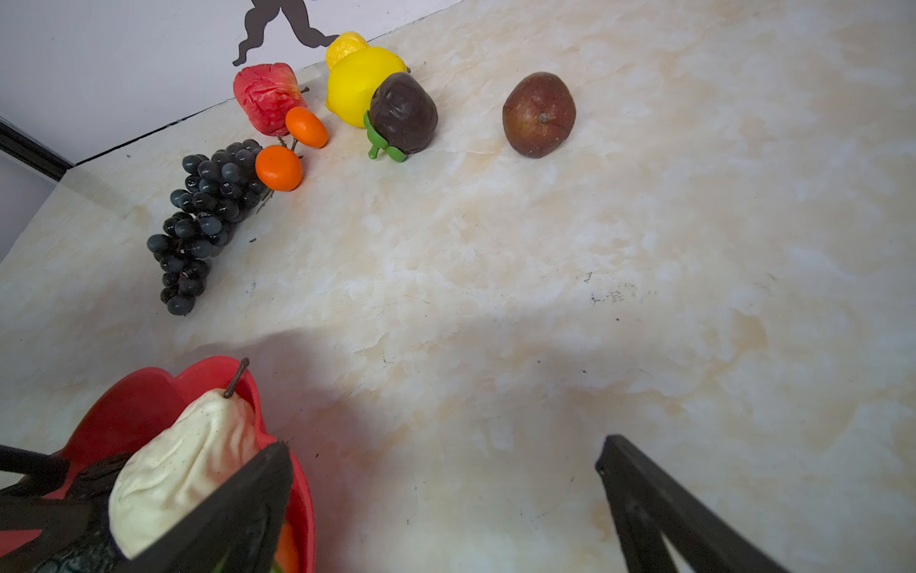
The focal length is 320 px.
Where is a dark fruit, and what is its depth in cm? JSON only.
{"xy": [539, 108], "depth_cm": 22.4}
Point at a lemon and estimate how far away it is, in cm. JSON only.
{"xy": [360, 72], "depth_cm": 30.4}
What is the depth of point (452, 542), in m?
0.16
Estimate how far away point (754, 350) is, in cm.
16.0
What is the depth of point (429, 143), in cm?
30.8
